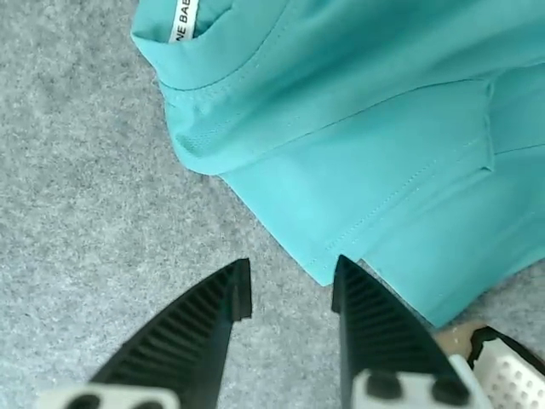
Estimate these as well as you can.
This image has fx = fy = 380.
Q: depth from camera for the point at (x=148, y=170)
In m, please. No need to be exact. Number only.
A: 0.21
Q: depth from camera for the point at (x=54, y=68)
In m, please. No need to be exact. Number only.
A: 0.19
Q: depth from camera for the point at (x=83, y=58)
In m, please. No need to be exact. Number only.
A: 0.19
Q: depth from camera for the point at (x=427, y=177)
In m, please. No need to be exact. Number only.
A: 0.21
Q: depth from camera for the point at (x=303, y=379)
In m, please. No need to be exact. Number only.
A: 0.26
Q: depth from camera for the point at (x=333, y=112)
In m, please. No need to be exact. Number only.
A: 0.19
